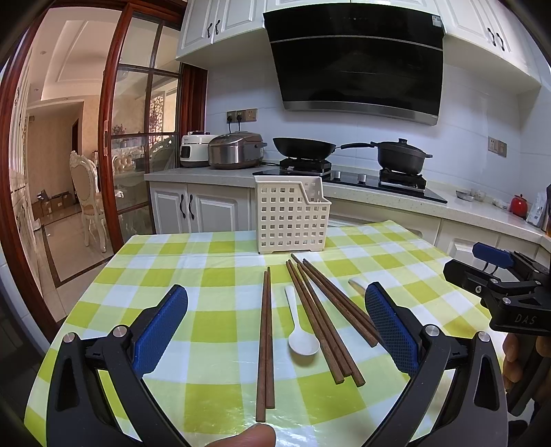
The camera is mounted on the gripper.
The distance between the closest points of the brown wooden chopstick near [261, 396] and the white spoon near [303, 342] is 2.6 cm.
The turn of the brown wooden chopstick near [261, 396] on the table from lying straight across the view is 90°.
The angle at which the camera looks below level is 20°.
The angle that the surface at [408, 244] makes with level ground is 0°.
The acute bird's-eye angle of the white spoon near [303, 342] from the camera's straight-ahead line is 13°.
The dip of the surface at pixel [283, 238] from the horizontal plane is 89°.
